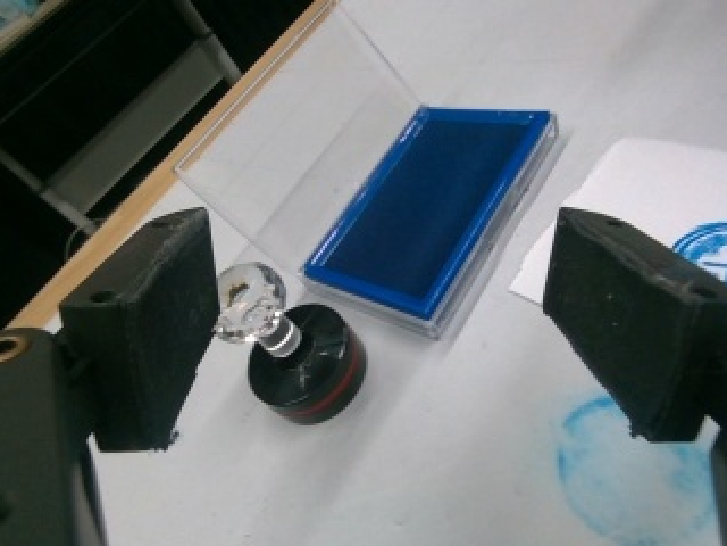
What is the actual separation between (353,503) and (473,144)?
190mm

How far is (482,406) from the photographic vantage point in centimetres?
19.6

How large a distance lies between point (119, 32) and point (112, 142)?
0.340 meters

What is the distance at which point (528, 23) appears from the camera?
34.7 cm

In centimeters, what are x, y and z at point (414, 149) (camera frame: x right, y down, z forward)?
(3.0, -7.3, 29.0)

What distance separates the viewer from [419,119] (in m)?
0.302

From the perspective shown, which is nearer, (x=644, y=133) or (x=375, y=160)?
(x=644, y=133)

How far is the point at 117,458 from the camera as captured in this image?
262 millimetres

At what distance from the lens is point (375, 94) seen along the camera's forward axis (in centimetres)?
30.3

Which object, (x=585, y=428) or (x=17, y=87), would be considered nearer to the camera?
(x=585, y=428)

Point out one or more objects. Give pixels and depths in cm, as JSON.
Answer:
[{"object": "stamp", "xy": [296, 360], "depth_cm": 21.6}]

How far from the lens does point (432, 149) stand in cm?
28.4

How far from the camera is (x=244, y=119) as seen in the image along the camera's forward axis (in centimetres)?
25.5

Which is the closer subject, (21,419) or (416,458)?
(21,419)

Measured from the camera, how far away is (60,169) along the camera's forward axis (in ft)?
5.004

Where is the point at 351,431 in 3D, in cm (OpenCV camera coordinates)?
(-0.5, 6.9, 21.3)

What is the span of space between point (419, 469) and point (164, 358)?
0.137m

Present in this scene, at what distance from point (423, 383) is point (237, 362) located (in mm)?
109
